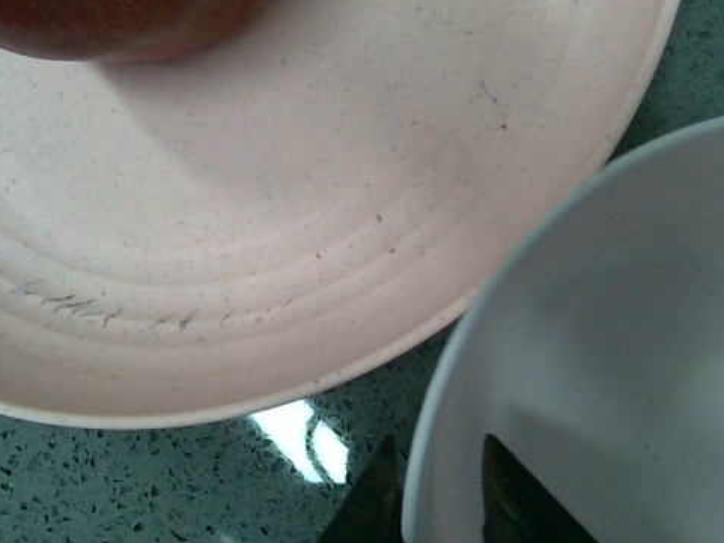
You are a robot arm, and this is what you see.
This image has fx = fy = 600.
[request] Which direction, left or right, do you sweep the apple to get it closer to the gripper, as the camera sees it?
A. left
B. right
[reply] B
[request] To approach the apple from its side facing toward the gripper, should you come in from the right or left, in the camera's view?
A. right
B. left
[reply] A
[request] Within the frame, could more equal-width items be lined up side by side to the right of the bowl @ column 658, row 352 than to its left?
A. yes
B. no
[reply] B
